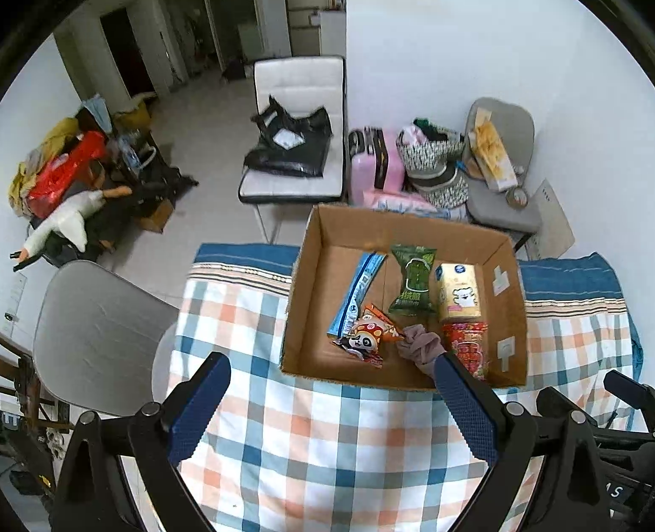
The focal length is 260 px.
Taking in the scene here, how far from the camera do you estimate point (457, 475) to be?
272mm

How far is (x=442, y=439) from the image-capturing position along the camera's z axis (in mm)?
307

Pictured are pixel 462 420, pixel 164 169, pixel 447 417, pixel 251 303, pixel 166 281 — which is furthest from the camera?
pixel 164 169

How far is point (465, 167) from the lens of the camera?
1018 millimetres

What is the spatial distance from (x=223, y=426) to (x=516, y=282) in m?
0.511

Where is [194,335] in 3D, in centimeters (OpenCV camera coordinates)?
(-23.1, 11.8, 39.9)

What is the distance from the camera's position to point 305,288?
38.5cm

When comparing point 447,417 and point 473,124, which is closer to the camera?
point 447,417

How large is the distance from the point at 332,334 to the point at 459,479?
1.088 ft

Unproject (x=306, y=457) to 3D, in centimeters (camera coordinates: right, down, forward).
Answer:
(-3.2, 27.9, 30.5)

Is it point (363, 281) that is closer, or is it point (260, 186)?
point (363, 281)

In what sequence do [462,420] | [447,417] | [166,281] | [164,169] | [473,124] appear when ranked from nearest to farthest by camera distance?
[462,420]
[447,417]
[473,124]
[166,281]
[164,169]

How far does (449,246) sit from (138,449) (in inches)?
18.47

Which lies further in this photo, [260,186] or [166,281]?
[166,281]

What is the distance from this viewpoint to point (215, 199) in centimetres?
157.3

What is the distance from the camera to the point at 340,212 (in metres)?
0.398

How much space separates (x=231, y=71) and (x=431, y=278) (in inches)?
149.68

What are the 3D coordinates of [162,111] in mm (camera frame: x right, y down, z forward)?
(-2190, -2086, 2498)

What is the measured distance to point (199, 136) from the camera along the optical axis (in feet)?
6.589

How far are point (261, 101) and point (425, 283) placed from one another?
1.073 m

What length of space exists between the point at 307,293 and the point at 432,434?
0.301 metres

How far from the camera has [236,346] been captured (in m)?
0.389

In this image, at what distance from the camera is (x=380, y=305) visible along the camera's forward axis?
1.380 ft
